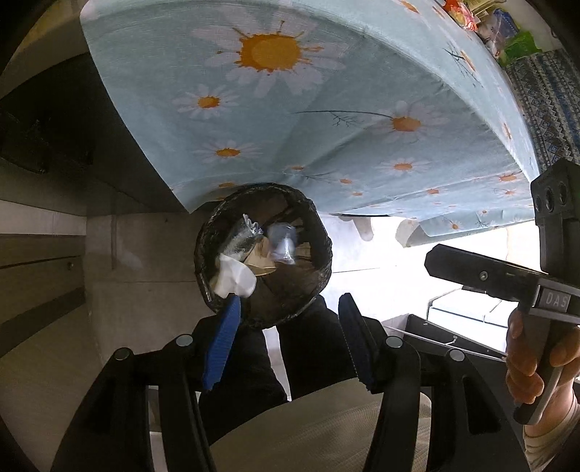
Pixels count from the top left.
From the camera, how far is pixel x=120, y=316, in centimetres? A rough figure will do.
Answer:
around 69 centimetres
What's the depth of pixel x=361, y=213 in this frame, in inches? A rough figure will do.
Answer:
around 23 inches
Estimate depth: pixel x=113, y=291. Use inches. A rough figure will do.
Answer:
around 27 inches
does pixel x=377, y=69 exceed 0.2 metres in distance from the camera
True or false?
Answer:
false
